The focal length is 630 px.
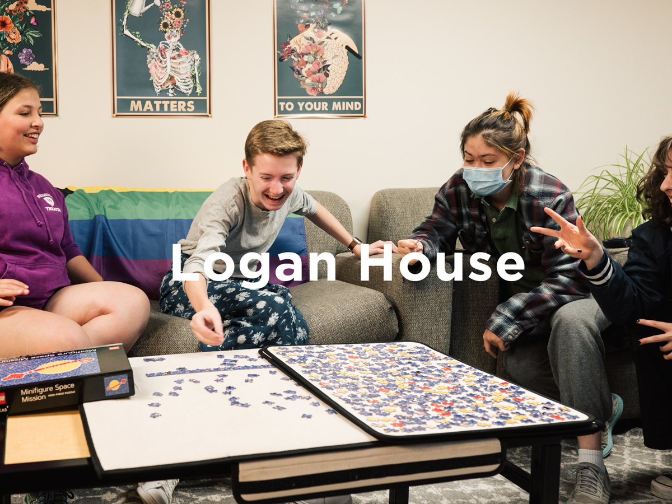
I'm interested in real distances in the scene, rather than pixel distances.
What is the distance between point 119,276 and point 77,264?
1.15 feet

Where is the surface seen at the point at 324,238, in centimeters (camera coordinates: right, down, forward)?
(-5, -6, 270)

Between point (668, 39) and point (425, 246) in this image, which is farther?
point (668, 39)

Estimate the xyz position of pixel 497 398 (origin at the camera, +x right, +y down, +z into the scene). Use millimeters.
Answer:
(275, 250, 1069)

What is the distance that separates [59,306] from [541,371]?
4.73ft

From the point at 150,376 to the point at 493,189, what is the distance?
4.21 ft

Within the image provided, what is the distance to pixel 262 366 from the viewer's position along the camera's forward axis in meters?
1.26

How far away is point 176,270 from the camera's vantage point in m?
2.12

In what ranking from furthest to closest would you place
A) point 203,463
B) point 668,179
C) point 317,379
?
point 668,179
point 317,379
point 203,463

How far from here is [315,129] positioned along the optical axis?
2969 millimetres

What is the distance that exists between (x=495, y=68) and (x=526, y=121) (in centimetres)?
115

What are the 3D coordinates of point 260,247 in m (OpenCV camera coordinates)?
(-0.26, -0.01, 2.15)

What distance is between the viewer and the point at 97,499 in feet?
5.50

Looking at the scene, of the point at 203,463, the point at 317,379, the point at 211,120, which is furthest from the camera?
the point at 211,120

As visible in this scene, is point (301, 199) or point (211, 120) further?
point (211, 120)

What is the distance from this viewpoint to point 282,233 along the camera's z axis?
8.30 feet

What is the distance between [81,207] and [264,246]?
29.9 inches

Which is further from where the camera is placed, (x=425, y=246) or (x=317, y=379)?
(x=425, y=246)

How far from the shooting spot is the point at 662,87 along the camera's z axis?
3.27 m

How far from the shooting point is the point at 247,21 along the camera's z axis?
9.40ft

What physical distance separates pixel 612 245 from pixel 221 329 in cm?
158

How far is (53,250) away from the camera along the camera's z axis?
6.13 feet

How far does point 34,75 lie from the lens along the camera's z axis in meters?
2.73
